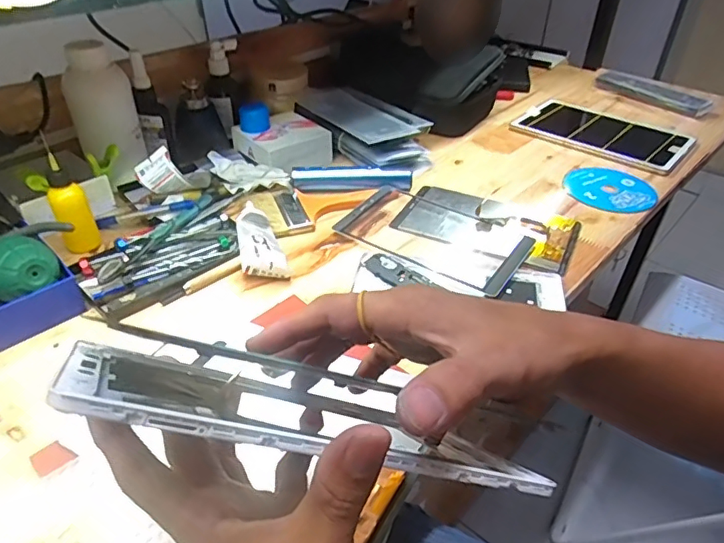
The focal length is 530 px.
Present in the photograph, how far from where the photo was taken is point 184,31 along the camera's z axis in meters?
0.826

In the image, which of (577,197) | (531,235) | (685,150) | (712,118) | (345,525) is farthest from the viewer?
(712,118)

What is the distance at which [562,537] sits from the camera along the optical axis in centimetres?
100.2

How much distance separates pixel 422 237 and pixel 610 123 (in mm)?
448

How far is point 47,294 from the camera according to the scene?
47.2 cm

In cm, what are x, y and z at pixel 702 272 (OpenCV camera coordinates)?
(112.8, 0.3, 176.1)

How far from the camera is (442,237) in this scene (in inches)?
23.71

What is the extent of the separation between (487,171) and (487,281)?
0.230m

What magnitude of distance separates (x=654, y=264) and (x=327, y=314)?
1.785m

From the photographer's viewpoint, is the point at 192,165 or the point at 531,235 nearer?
the point at 531,235

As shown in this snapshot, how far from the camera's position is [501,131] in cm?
83.2

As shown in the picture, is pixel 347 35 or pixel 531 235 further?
pixel 347 35

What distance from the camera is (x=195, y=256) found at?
1.795 ft

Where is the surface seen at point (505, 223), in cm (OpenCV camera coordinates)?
(16.7, -5.6, 62.3)

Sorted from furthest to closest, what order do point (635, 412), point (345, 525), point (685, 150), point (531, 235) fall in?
1. point (685, 150)
2. point (531, 235)
3. point (635, 412)
4. point (345, 525)

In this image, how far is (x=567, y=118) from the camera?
0.866 m

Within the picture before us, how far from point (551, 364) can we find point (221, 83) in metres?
0.642

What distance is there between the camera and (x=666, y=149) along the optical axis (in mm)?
761

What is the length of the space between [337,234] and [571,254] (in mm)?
258

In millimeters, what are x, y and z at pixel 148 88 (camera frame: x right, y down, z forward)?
(-260, -222, 654)

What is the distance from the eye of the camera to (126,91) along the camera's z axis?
0.624 meters

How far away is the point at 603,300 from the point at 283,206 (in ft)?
3.226

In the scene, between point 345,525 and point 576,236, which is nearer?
point 345,525
